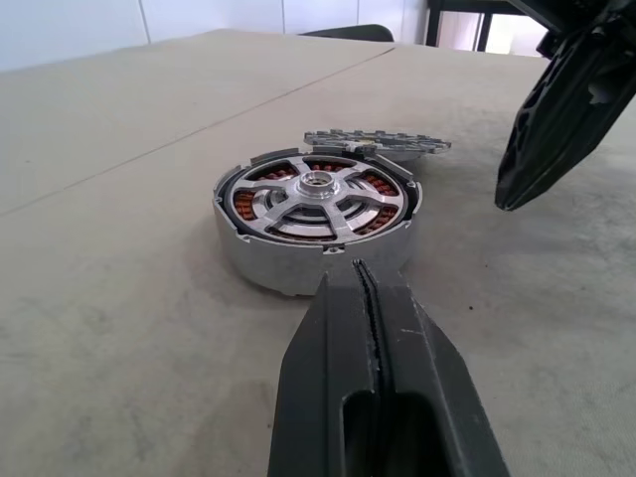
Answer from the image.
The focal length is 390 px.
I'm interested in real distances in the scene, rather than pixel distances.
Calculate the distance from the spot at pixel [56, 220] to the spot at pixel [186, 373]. It's about 13.5 cm.
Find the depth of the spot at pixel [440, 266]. About 17.0 cm from the camera.
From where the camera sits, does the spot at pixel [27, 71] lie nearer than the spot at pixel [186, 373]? No.
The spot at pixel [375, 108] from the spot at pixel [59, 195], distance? About 25.2 cm.
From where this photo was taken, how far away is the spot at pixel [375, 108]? It's 34.6 cm away.
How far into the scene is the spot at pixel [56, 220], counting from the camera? Roughly 20.6 cm.
